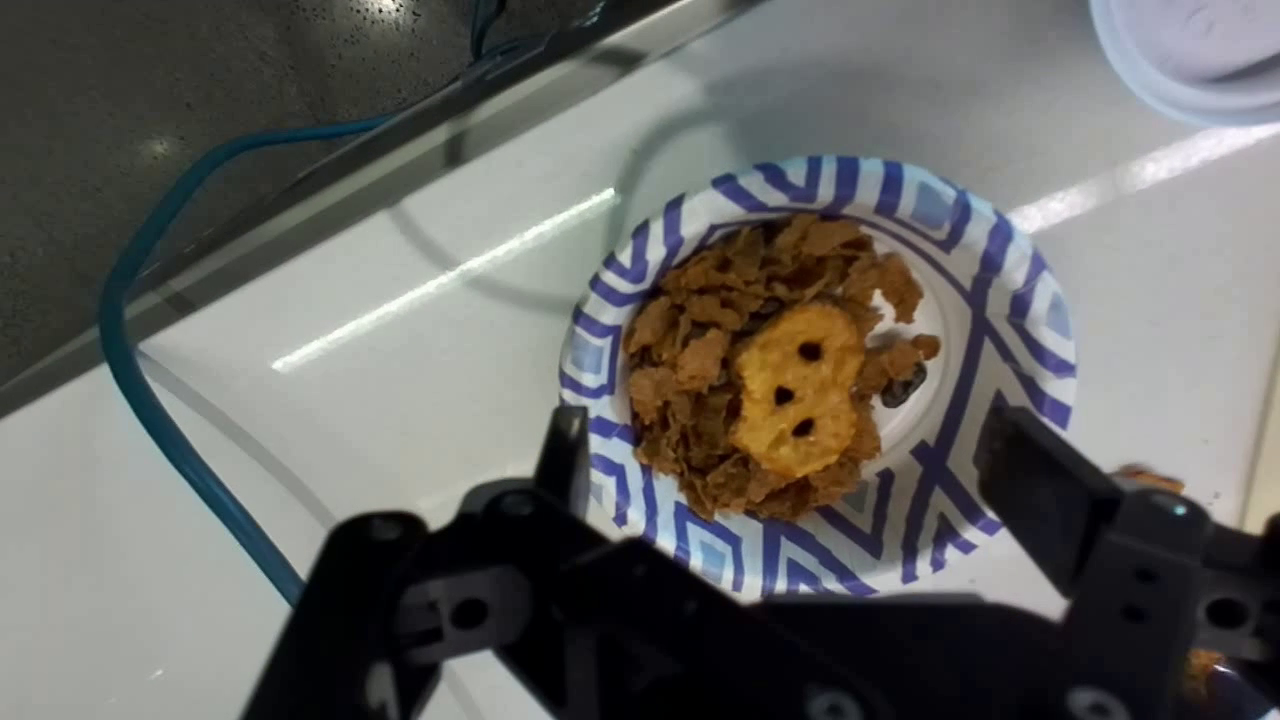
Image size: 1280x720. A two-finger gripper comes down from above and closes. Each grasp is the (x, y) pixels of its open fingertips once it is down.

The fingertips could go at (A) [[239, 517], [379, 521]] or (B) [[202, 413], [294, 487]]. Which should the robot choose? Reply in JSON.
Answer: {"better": "A", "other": "too_narrow"}

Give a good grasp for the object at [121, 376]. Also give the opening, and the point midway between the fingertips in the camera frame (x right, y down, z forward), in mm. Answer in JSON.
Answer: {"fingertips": [[211, 451], [251, 412]], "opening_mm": 29, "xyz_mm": [-158, 27, 280]}

